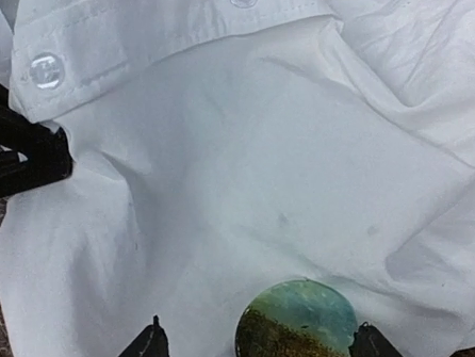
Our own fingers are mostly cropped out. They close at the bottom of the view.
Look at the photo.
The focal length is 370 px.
> Is the white shirt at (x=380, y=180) at a distance of less than 3 inches from the tips of the gripper fingers? Reply YES or NO.
YES
